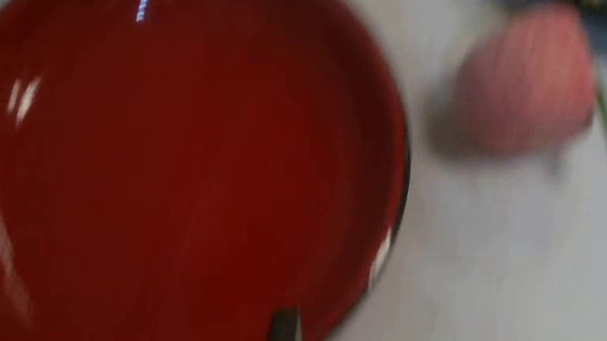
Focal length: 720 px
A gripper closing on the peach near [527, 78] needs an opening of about 6.8 centimetres.
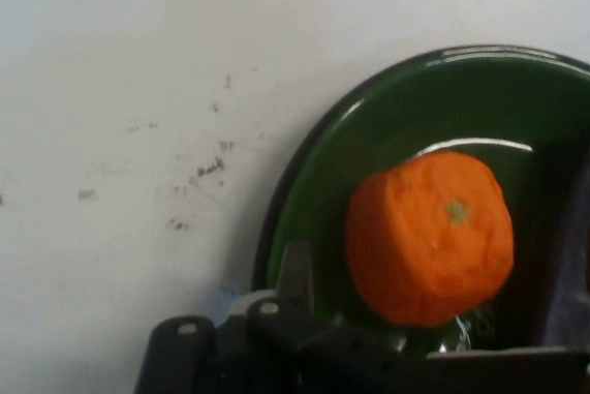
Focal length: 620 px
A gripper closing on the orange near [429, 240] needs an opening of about 6.5 centimetres.
